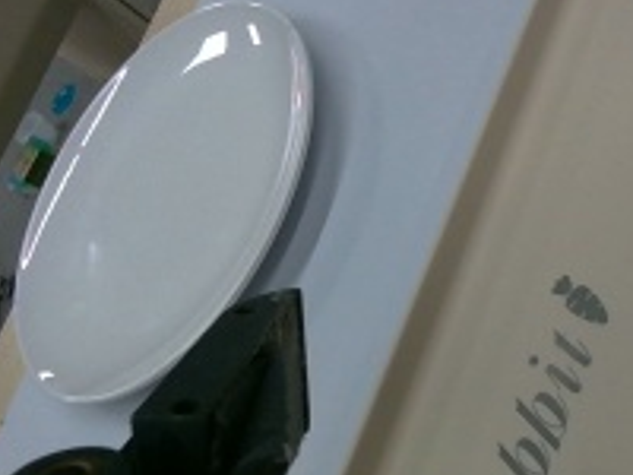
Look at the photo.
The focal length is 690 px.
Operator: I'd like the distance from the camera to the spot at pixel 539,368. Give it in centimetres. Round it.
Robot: About 19 cm.
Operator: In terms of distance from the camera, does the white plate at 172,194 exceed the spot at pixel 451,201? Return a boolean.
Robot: True
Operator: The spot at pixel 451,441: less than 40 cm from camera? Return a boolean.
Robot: True
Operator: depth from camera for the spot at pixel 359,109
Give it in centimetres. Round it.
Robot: The camera is 29 cm from the spot at pixel 359,109.
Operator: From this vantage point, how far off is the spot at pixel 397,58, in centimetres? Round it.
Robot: Looks like 29 cm.
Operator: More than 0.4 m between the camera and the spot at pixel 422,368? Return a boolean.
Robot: False
